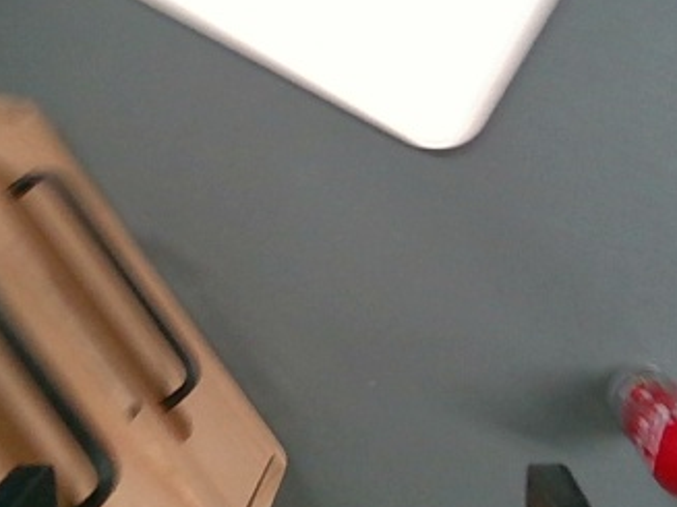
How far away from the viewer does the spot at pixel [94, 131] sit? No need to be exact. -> Depth: 62 centimeters.
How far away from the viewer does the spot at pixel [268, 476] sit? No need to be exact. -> Depth: 58 centimeters.
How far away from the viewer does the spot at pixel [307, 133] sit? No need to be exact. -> Depth: 60 centimeters.
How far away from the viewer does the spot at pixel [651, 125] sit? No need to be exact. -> Depth: 57 centimeters.
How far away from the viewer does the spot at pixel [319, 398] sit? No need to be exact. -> Depth: 63 centimeters.
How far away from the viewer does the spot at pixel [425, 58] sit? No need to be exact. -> Depth: 58 centimeters.
